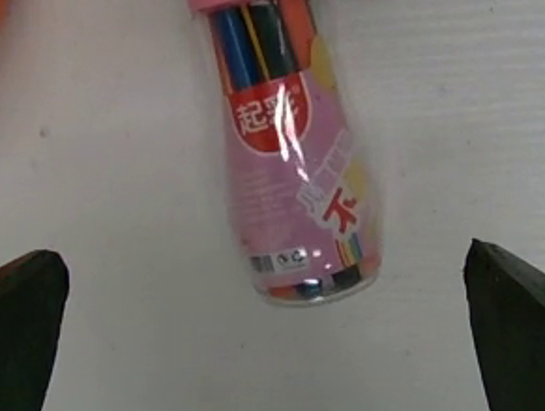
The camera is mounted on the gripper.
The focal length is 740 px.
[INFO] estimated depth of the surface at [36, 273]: 134 mm
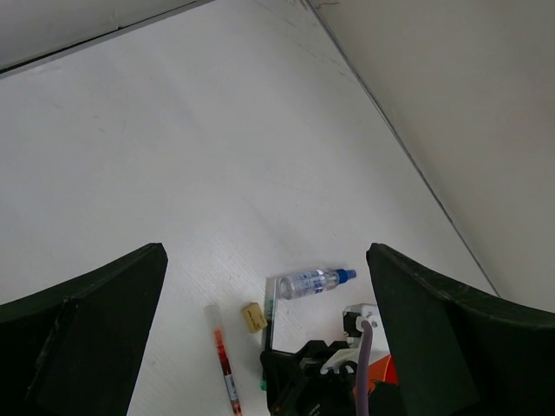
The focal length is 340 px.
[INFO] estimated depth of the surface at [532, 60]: 491 mm
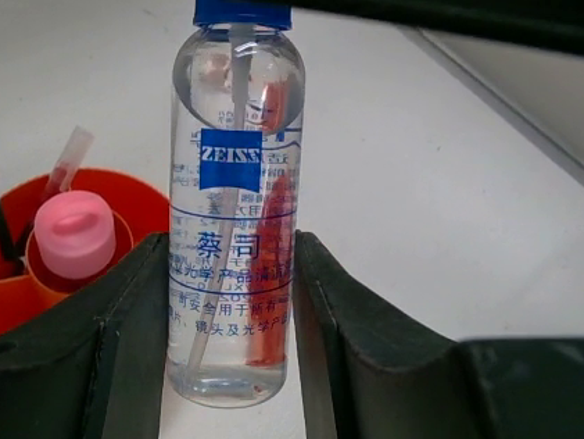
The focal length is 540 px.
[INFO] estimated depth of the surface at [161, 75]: 549 mm
